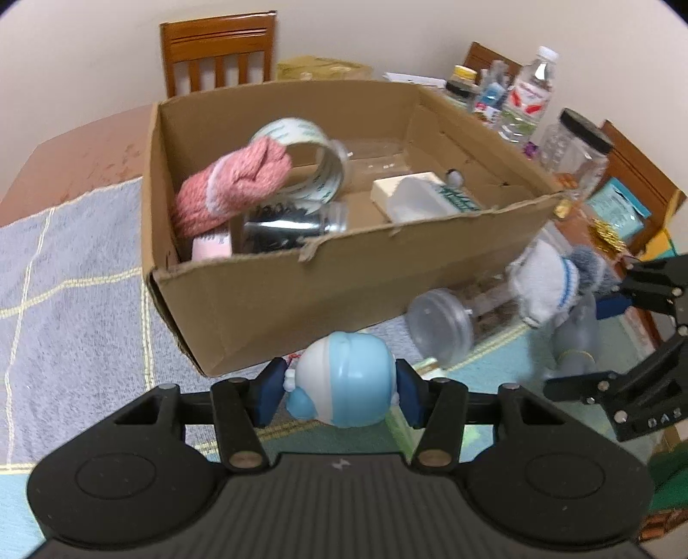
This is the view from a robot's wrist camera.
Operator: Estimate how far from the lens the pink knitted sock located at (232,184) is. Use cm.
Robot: ~16.9 cm.
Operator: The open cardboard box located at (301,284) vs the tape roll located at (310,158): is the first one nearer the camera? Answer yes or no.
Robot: Yes.
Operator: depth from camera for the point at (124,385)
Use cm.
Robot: ~17.1 cm.
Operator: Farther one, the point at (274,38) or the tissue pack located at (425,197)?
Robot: The point at (274,38).
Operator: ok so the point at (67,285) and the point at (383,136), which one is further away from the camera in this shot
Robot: The point at (383,136).
